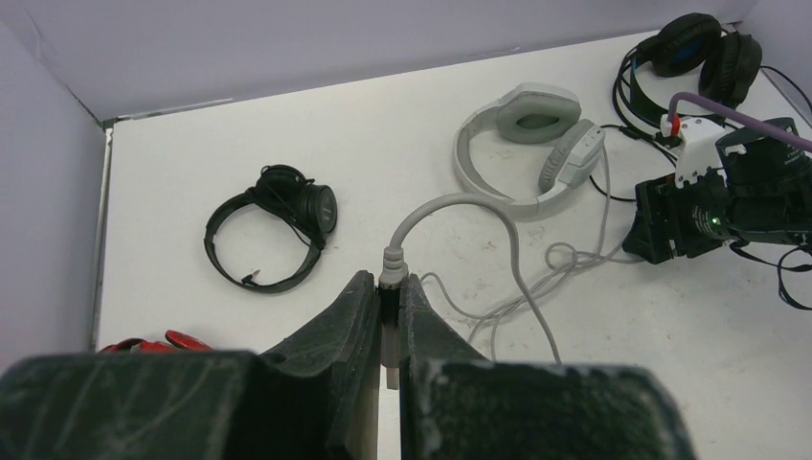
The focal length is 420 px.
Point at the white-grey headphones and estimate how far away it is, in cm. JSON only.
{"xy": [533, 117], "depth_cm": 60.5}
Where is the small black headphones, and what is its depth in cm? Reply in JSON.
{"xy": [285, 194], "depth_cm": 54.1}
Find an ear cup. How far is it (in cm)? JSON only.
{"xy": [576, 131], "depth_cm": 54.9}
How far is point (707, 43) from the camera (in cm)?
66.9
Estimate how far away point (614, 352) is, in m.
0.509
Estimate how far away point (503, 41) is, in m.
0.721
